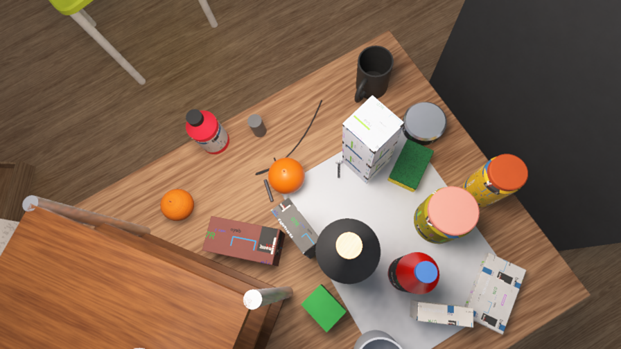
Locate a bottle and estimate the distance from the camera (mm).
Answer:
(348,251), 449 mm

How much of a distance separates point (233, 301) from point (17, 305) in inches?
10.36

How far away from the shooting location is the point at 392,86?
83.8 cm

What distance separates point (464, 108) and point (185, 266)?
3.292 feet

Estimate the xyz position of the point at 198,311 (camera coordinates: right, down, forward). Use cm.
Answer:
(-12.9, 15.8, 44.8)

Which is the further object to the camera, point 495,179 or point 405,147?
point 405,147

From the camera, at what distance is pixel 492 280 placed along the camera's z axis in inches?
27.54

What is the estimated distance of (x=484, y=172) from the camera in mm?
650

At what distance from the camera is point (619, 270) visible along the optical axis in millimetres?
1267

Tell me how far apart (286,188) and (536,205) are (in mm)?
841

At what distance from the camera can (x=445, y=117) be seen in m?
0.775

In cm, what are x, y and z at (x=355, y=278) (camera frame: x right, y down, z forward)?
(5.9, 13.4, 50.4)

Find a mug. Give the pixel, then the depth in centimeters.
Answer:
(373, 66), 82.7 centimeters

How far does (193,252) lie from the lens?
77.5 centimetres

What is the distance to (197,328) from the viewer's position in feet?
1.454

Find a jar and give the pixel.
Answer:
(446, 215)

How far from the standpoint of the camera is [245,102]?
1528 mm

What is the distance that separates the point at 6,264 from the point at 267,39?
1.316 meters

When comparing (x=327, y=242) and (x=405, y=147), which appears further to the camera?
(x=405, y=147)

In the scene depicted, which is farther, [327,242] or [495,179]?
[495,179]
